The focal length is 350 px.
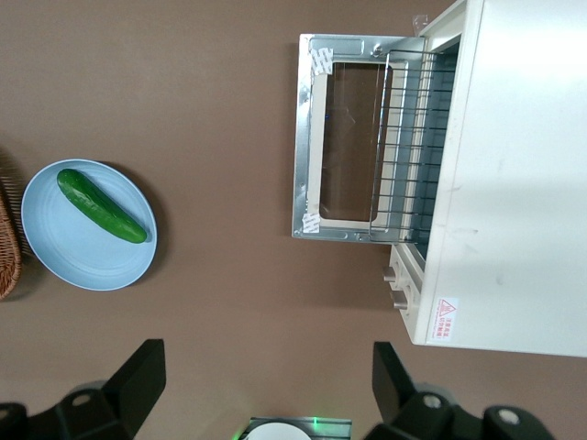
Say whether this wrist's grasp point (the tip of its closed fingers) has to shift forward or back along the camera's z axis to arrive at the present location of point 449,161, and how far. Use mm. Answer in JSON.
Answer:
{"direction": "forward", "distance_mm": 182}

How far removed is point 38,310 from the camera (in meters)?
0.65

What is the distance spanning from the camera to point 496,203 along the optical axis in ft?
1.13

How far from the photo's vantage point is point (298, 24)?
499 mm

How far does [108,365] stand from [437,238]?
2.148ft

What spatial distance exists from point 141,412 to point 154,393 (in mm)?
11

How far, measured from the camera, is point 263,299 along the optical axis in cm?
62.3

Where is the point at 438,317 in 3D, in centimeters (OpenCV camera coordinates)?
(15.4, 10.6, 38.4)

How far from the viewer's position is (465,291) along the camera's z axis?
0.37 m

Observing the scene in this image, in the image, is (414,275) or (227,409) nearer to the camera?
(414,275)

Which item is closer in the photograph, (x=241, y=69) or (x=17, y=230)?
(x=241, y=69)

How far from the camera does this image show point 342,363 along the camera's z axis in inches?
25.70

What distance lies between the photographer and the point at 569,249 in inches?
13.90

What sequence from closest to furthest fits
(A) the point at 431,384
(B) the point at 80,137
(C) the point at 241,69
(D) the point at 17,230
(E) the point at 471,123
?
(E) the point at 471,123
(C) the point at 241,69
(B) the point at 80,137
(D) the point at 17,230
(A) the point at 431,384

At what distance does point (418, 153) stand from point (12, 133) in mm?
628

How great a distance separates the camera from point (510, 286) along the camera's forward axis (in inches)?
14.50

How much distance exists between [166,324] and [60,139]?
0.36 metres

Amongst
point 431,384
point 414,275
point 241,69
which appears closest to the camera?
point 414,275

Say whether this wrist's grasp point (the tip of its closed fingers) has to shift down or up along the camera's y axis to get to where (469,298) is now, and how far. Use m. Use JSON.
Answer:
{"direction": "down", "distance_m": 0.030}

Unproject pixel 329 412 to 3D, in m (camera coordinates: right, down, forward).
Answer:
(0.063, 0.377, 0.686)

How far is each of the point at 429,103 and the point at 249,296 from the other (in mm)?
419

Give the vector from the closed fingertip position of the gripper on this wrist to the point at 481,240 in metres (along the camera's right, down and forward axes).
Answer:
(0.196, -0.033, 0.201)

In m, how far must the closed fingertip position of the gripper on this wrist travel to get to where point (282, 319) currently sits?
0.49

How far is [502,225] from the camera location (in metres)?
0.35

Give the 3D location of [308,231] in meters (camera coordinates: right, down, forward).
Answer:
(0.017, 0.017, 0.541)

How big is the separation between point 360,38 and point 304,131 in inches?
5.54

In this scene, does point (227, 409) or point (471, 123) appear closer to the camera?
point (471, 123)
